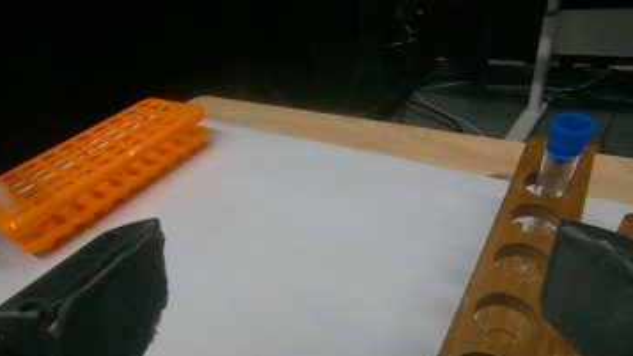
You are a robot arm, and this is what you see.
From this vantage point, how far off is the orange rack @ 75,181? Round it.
approx. 38 cm
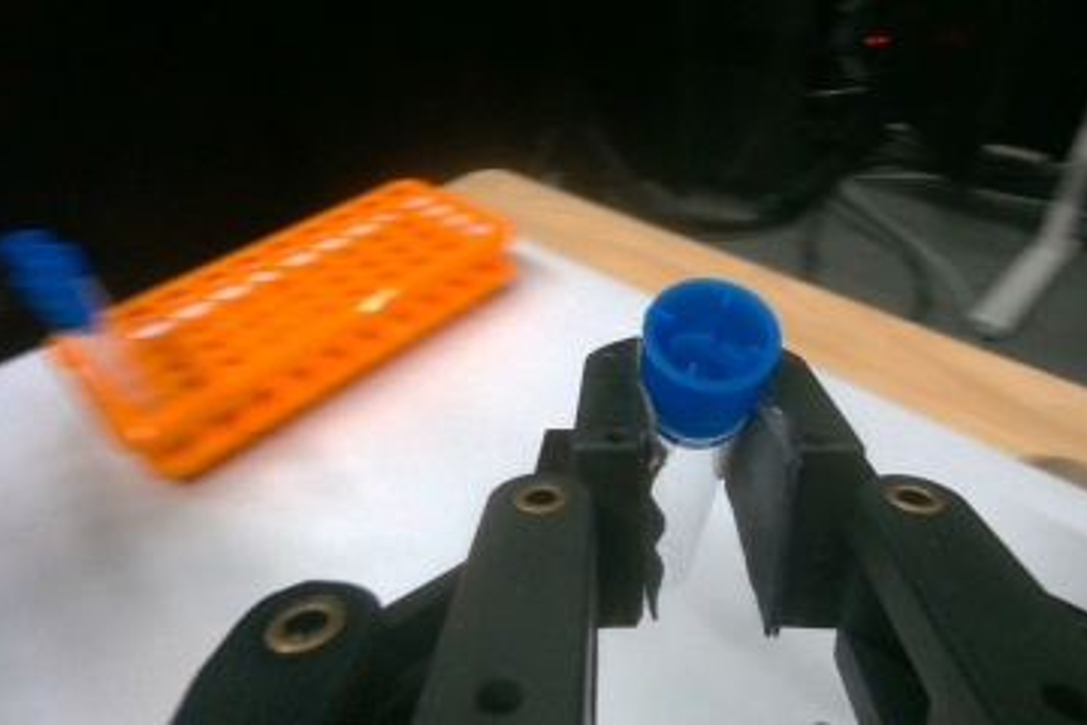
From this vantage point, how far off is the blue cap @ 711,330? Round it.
approx. 9 cm
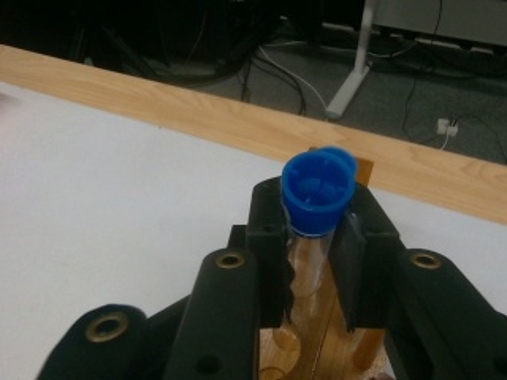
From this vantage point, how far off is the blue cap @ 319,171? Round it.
approx. 9 cm
